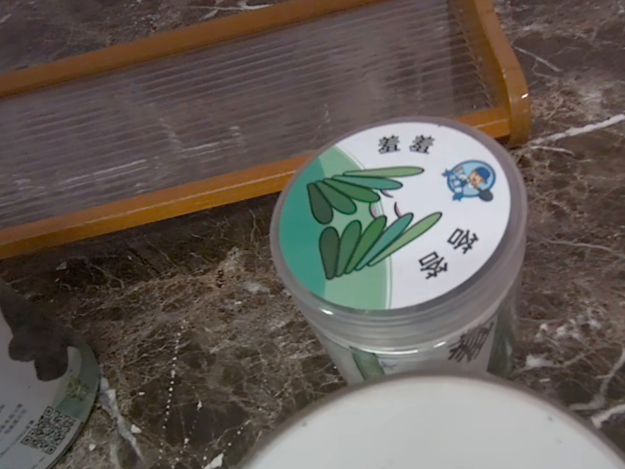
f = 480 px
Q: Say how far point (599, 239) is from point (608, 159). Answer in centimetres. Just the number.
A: 5.6
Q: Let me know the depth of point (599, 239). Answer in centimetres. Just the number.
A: 22.0
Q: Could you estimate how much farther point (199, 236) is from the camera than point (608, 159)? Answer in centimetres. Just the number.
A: 6.4
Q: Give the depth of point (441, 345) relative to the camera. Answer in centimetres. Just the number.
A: 14.2
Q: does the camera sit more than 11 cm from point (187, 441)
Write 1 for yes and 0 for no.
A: 1
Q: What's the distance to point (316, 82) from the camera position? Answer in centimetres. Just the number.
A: 36.7
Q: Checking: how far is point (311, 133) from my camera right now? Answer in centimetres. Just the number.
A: 33.1
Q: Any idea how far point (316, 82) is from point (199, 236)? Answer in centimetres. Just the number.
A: 13.6
